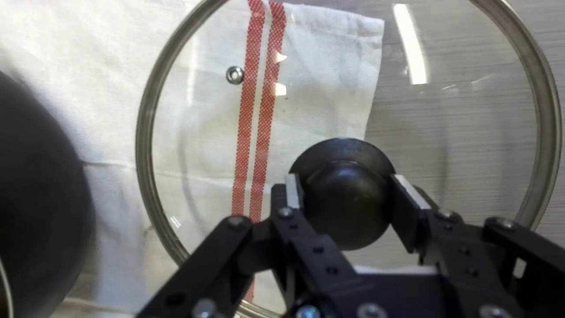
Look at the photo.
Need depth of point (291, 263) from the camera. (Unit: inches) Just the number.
4.1
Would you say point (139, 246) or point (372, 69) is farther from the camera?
point (139, 246)
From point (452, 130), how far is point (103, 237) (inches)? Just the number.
11.6
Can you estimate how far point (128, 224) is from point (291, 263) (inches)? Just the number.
8.5
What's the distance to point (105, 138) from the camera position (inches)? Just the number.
9.8
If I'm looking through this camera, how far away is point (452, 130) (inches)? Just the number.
9.3
